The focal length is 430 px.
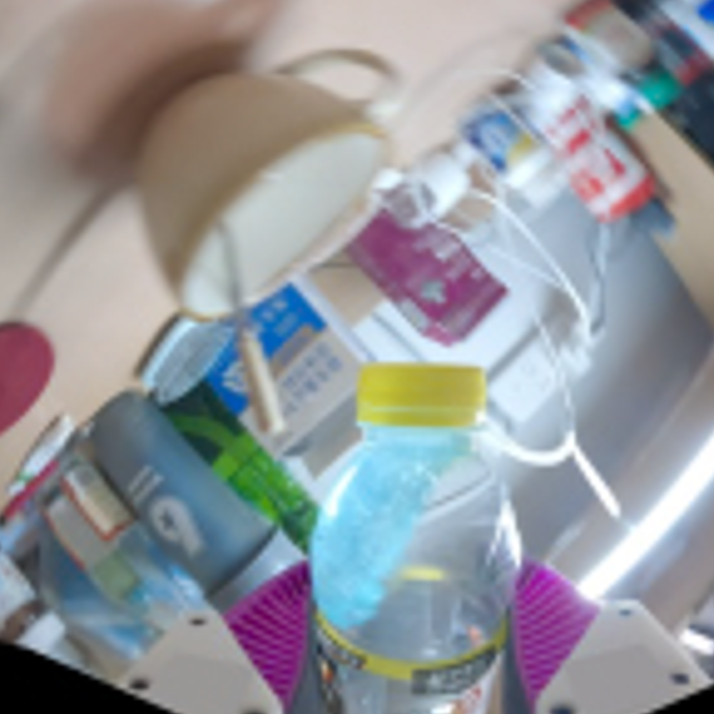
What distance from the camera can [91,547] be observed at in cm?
30.8

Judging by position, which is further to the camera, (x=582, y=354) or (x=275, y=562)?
(x=582, y=354)

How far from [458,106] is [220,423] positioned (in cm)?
35.6

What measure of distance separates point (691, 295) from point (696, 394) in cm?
21.6

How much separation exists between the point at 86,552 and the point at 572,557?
548 millimetres

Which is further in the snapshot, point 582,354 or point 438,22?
point 582,354

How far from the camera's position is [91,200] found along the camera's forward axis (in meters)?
0.140

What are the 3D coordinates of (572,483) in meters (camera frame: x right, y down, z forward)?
(0.339, 0.200, 0.607)

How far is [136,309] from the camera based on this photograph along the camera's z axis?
0.802 ft

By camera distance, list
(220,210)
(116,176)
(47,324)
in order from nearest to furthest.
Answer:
(220,210) < (116,176) < (47,324)

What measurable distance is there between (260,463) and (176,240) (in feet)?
0.972

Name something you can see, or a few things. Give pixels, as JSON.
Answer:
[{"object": "pale table", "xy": [156, 52]}, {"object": "clear plastic water bottle", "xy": [414, 572]}]

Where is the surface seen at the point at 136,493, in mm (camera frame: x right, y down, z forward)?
(-188, 109, 315)

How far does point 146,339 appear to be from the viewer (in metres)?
0.290

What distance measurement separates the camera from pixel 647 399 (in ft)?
1.958

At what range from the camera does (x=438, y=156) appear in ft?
1.337

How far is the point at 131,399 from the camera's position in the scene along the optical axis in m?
0.340

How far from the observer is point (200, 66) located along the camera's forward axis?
12.4 cm
